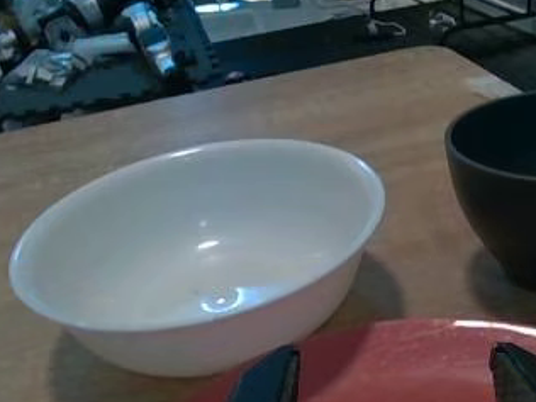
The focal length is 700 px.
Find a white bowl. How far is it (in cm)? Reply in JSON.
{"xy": [201, 243], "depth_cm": 34.4}
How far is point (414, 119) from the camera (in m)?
0.477
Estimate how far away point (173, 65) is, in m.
1.425
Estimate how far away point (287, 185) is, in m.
0.332
